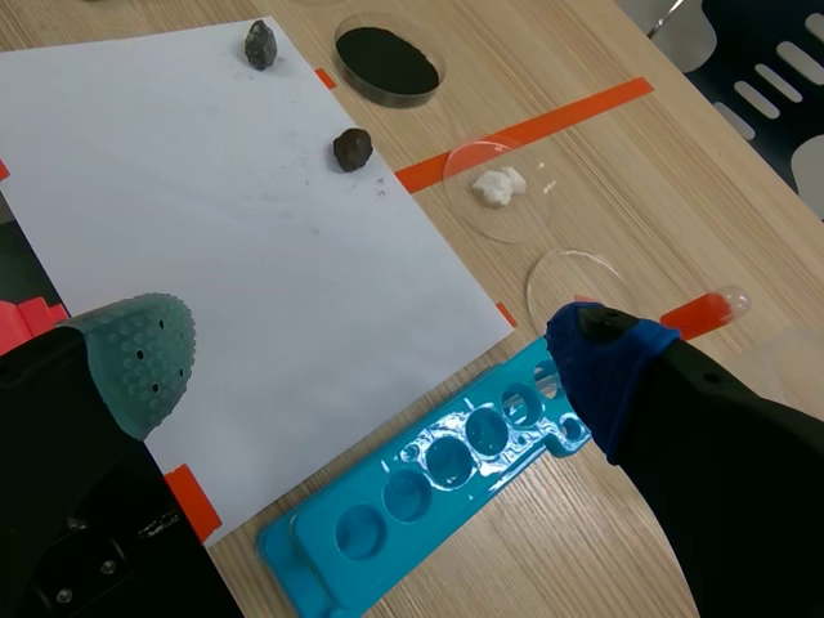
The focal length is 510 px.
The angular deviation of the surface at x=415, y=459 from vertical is 75 degrees.
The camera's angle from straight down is 30 degrees.
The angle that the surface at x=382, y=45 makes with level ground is 1 degree.
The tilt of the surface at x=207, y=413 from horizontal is 1 degree.
